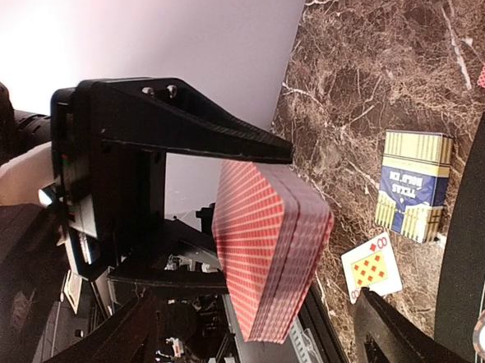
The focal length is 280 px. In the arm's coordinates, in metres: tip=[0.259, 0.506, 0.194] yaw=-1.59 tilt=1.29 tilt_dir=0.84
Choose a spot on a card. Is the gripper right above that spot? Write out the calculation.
Card: pixel (370, 264)
Where the gripper would land: (256, 309)
Error right in the picture ≈ -0.137 m (measured parallel to the ground, though from here the point appears right of the landing spot)
Error up in the picture ≈ -0.012 m (measured parallel to the ground, though from here the point appears above the landing spot)
Picture right, in the arm's axes = (cos(yaw), sin(yaw)) = (cos(-1.59), sin(-1.59)) = (-0.019, -1.000)
Picture up, in the arm's axes = (-sin(yaw), cos(yaw)) = (1.000, -0.019)
Move = error right · picture right + error up · picture up = -0.137 · (-0.019, -1.000) + (-0.012) · (1.000, -0.019) = (-0.009, 0.137) m
New position = tip + move = (0.259, 0.506) + (-0.009, 0.137) = (0.250, 0.643) m
Distance to move = √((-0.009)² + 0.137²) = 0.137 m
Lined up (within 0.02 m)? 0.137 ≥ 0.02, so no
